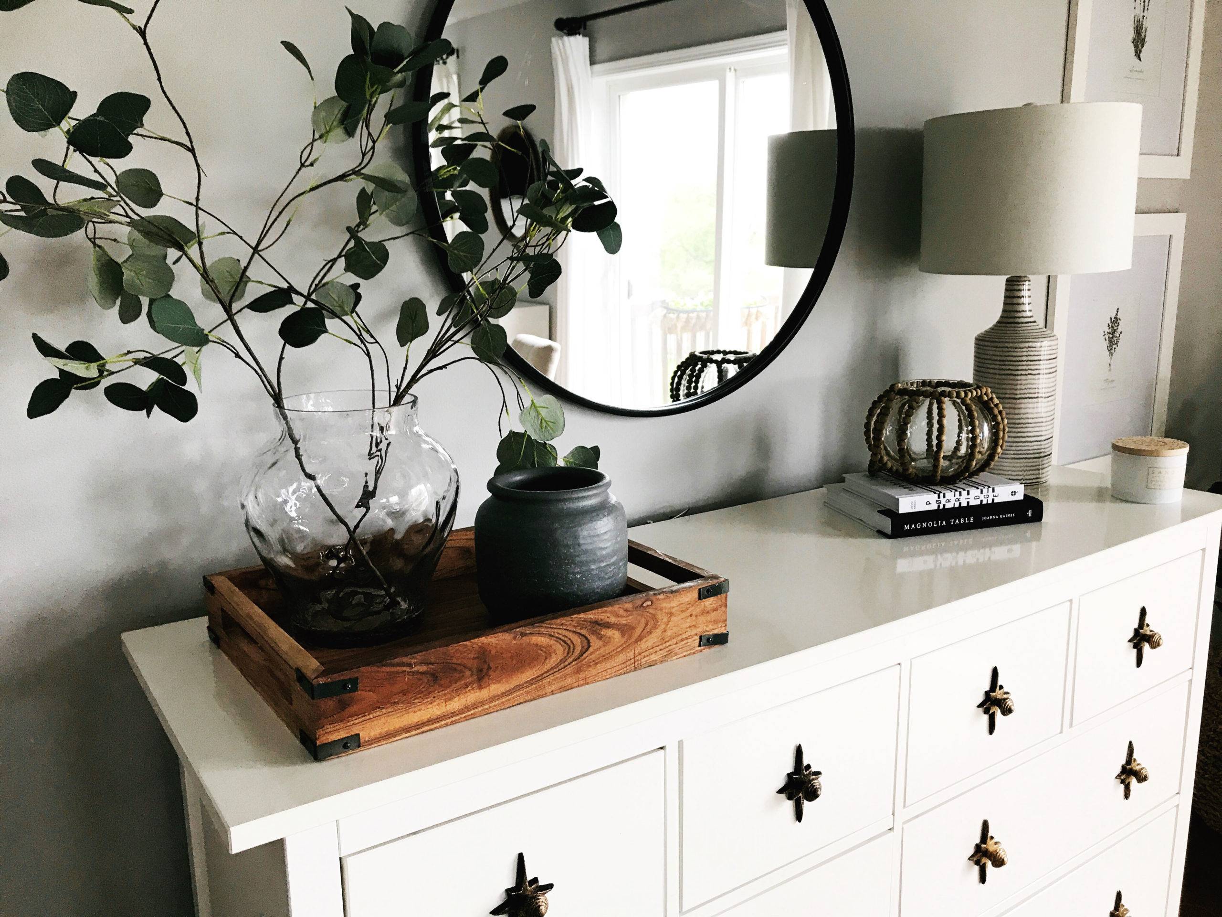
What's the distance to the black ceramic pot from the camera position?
Around 1.61 m.

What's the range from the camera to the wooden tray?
Around 1.52 m.

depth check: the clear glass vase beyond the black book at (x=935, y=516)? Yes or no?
No.

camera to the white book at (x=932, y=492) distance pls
Around 2.08 m.

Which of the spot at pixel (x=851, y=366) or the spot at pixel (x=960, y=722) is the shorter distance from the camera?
The spot at pixel (x=960, y=722).

